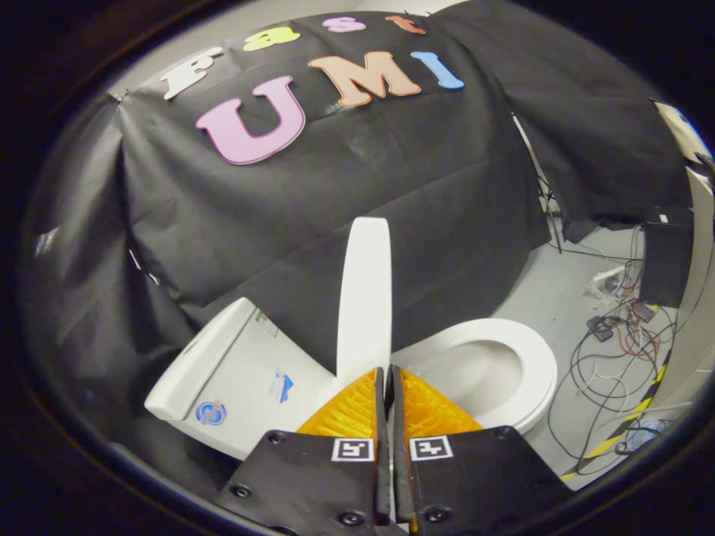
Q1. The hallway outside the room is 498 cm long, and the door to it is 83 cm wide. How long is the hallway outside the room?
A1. The hallway is 498 cm long.

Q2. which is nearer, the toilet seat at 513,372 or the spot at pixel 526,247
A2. the toilet seat at 513,372

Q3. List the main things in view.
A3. Toilet, gripper, black sheeting, colourful letters, cables, floor, striped tape

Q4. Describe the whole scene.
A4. A gripper with orange fingers and black-and-white square markers points towards a white toilet with its lid raised. Black sheeting hangs behind it, decorated with colourful letters. Tangled cables lie on the grey floor to the right, near yellow and black striped tape.

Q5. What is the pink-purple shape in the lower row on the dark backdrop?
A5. The letter U

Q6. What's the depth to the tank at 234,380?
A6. 29.3 centimetres

